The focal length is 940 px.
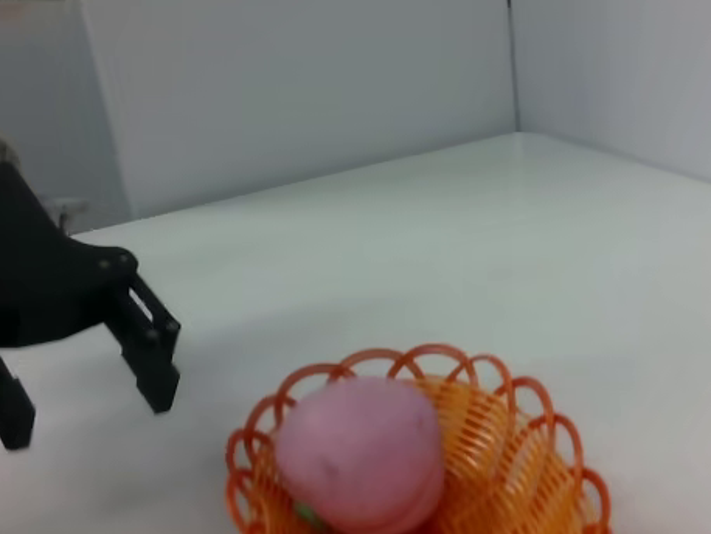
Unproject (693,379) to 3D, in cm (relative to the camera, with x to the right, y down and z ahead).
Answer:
(15.7, 5.2, 44.3)

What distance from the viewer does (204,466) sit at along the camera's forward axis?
430mm

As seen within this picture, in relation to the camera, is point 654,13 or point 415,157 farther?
point 415,157

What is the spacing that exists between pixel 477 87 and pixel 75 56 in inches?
15.07

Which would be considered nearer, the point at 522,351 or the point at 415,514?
the point at 415,514

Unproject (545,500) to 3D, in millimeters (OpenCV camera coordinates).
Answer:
(66, 81, 330)

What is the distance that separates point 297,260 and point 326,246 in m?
0.031

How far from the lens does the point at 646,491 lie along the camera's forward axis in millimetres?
369

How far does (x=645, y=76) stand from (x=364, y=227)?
0.255m

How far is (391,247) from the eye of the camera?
67.1cm

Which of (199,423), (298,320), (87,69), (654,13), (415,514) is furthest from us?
(87,69)

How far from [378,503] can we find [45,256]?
0.528 ft

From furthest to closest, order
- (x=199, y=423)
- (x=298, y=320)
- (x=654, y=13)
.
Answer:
(x=654, y=13)
(x=298, y=320)
(x=199, y=423)

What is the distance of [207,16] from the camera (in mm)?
821

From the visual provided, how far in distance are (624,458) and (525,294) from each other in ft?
0.595

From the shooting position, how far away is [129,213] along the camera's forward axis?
86.6cm

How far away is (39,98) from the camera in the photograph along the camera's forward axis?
0.919 m

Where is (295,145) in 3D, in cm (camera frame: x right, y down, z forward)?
(-5.6, -11.5, 88.3)

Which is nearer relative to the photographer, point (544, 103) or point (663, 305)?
point (663, 305)

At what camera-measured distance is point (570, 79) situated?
845 millimetres

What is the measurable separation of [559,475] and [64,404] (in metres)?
0.290

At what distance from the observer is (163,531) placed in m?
0.387

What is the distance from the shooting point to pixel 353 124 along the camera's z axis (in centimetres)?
89.5
